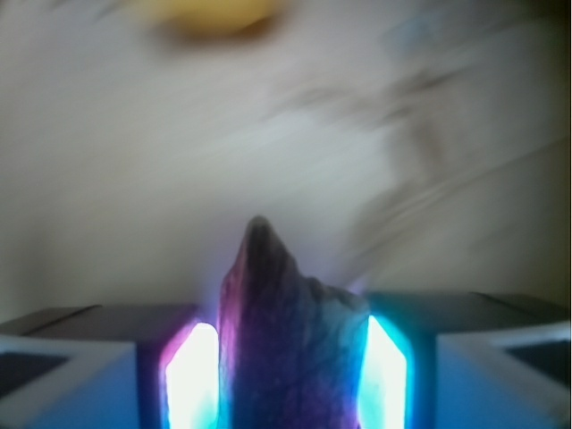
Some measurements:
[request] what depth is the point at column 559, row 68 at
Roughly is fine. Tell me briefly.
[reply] The depth of the point at column 559, row 68 is 8 centimetres.
